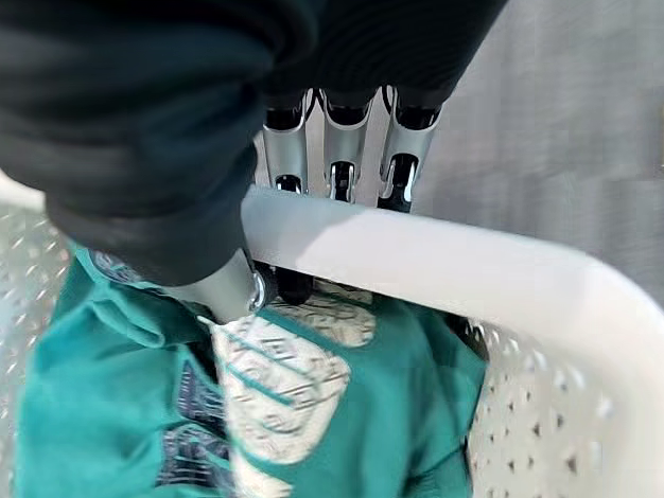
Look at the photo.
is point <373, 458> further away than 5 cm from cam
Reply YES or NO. YES
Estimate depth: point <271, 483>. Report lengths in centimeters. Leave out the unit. 10
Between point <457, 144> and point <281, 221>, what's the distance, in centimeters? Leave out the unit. 61
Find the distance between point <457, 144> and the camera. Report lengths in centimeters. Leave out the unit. 62
